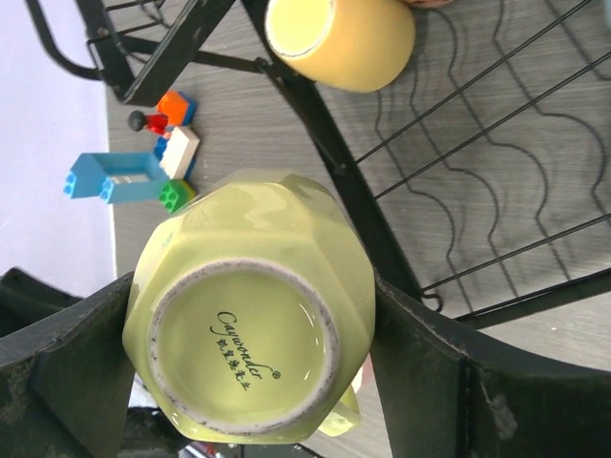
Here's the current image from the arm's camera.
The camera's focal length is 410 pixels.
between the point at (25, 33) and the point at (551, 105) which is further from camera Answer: point at (25, 33)
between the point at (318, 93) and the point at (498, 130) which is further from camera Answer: point at (318, 93)
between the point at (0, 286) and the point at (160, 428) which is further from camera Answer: point at (160, 428)
